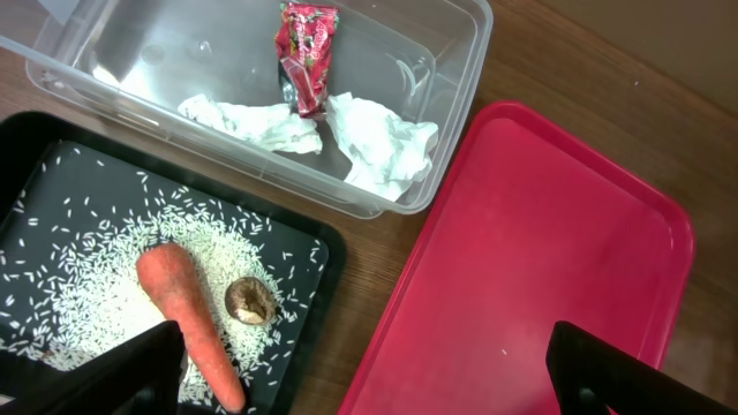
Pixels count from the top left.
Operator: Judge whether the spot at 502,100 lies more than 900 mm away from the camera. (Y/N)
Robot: N
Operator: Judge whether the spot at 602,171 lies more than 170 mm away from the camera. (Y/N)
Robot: Y
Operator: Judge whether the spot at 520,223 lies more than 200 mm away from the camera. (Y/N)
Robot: Y
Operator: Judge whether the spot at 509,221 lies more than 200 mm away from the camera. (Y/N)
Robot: Y
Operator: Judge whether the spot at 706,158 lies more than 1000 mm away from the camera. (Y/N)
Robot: N
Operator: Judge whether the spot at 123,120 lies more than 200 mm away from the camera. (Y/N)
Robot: Y
